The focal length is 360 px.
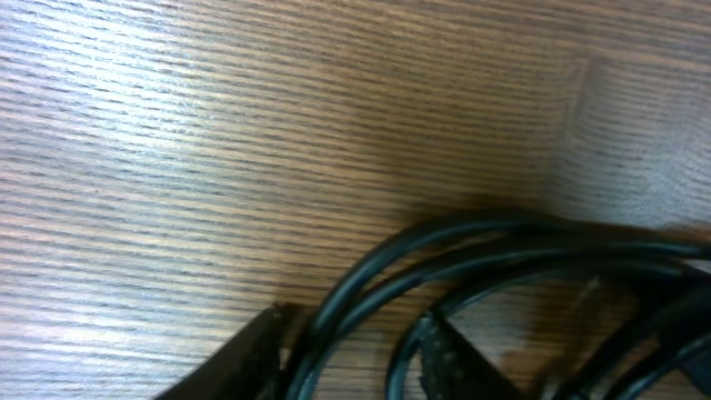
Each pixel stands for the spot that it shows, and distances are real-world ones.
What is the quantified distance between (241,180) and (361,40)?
1.76 inches

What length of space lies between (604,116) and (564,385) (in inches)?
3.28

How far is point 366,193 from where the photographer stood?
0.308 feet

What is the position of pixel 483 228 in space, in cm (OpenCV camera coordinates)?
(3.4, 0.7, 9.6)

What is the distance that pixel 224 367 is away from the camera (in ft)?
0.21

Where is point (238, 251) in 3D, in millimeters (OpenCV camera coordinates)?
(-31, 13, 93)

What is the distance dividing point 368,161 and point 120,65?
61 mm

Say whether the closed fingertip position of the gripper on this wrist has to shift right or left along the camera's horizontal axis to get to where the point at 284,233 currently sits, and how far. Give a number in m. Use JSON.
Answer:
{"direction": "left", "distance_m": 0.018}

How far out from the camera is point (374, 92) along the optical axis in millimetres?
89

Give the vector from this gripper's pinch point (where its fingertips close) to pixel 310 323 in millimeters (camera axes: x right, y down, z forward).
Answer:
(-12, 0, 3)

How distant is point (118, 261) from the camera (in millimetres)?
90

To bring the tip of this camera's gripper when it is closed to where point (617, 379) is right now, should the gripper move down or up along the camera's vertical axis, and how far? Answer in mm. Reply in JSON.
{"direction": "down", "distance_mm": 23}

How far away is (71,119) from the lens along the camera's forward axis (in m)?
0.08

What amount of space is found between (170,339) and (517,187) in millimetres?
102

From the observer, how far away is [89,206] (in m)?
0.09

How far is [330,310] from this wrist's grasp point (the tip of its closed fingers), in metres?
0.008

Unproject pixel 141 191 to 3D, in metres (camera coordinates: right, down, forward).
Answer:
(-0.052, -0.002, 0.087)

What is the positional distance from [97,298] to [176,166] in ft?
0.13

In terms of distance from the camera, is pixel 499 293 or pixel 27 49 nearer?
pixel 27 49

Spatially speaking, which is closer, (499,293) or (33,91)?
(33,91)

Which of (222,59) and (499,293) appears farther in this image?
(499,293)

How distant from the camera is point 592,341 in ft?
0.37

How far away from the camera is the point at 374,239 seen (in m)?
0.10

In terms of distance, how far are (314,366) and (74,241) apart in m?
0.07

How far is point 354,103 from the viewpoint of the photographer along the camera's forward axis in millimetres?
89
